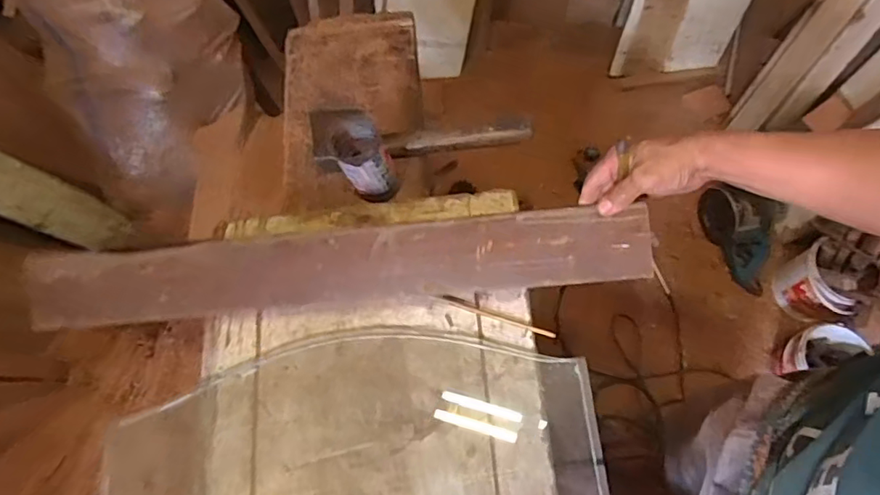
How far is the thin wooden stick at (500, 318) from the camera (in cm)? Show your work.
Edge pixels: (442, 295), (557, 339)
Actual span ≈ 15.0 cm
Apparent span = √((557 - 442)² + (339 - 295)²) = 123 px
Focal length ≈ 560 px
Depth = focal length · actual span / apparent span = 560 · 15.0 / 123 = 68.3 cm
